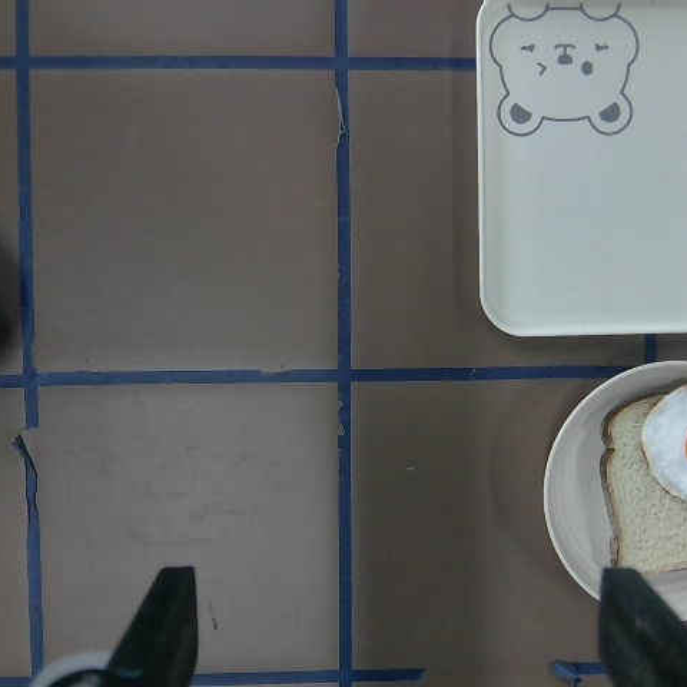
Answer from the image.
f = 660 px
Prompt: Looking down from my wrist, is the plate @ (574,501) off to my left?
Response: no

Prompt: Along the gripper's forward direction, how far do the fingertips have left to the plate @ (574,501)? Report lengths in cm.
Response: About 34 cm.

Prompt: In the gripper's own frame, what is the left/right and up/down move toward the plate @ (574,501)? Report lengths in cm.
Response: 16 cm to the right, 10 cm down.

